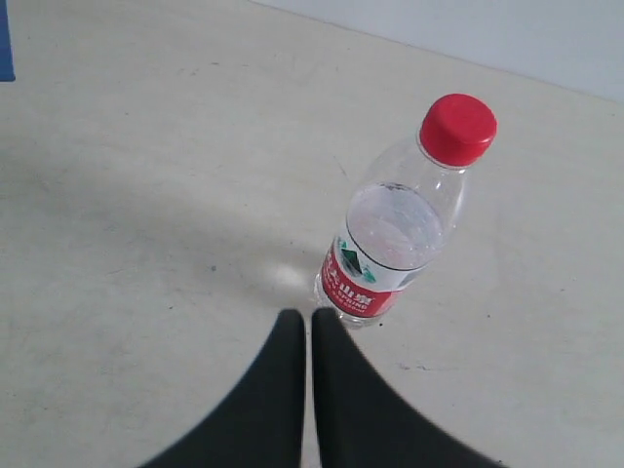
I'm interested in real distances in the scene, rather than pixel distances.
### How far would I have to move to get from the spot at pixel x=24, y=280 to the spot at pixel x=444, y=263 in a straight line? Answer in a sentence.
The straight-line distance between the spot at pixel x=24, y=280 and the spot at pixel x=444, y=263 is 354 mm.

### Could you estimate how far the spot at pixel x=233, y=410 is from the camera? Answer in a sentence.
The camera's distance to the spot at pixel x=233, y=410 comes out to 74 mm.

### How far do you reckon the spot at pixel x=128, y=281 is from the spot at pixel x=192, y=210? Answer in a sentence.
distance from the spot at pixel x=128, y=281 to the spot at pixel x=192, y=210 is roughly 84 mm

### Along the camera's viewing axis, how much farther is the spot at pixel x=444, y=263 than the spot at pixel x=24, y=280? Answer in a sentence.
The range offset of the spot at pixel x=444, y=263 beyond the spot at pixel x=24, y=280 is 68 mm.

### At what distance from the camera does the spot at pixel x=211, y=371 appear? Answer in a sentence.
The spot at pixel x=211, y=371 is at a depth of 365 mm.

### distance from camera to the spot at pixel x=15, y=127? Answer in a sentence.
The spot at pixel x=15, y=127 sits 454 mm from the camera.

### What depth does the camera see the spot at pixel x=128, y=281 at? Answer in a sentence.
Looking through the camera, the spot at pixel x=128, y=281 is about 392 mm away.

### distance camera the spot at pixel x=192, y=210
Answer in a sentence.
By my estimate, the spot at pixel x=192, y=210 is 436 mm from the camera.

